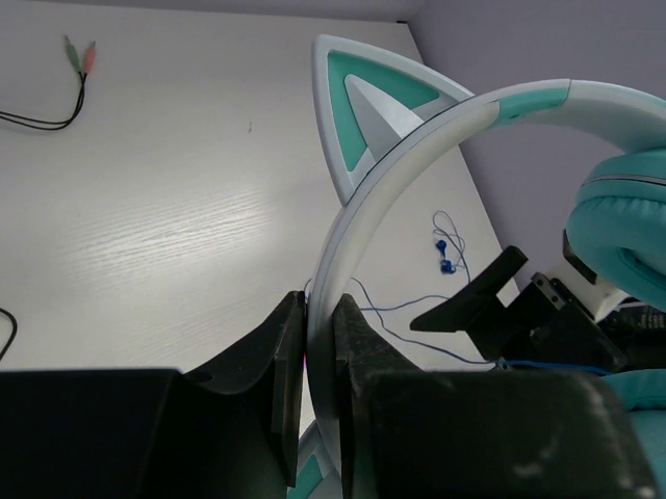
Point (128,40) further away than point (592,297)? Return JSON.
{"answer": true}
In this picture, how far from the camera is point (391,142), in cm? Return JSON.
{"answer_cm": 12.6}
Estimate how far from the lens point (111,180) is. Answer in cm. Return JSON.
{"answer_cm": 46.6}
